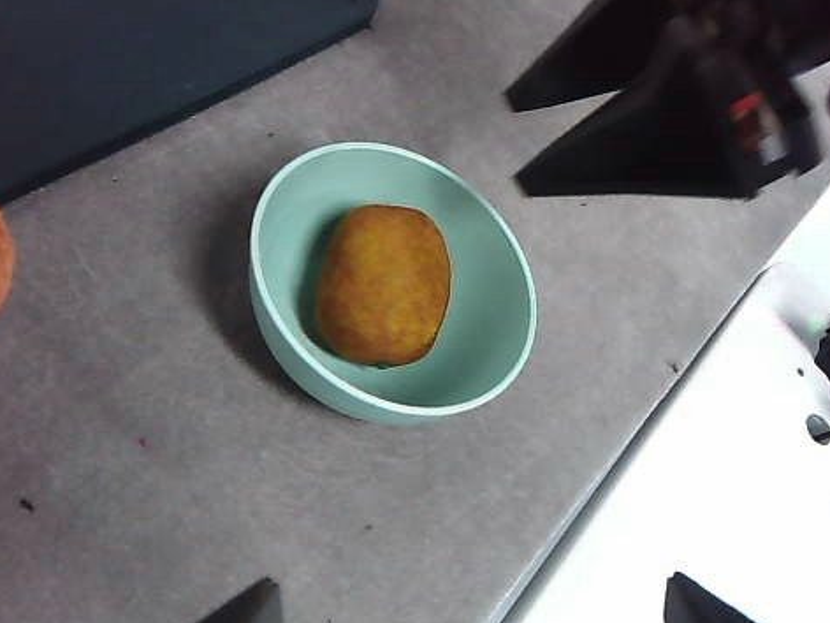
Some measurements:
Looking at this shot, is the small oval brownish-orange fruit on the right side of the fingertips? No
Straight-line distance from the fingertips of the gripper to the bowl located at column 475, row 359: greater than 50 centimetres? No
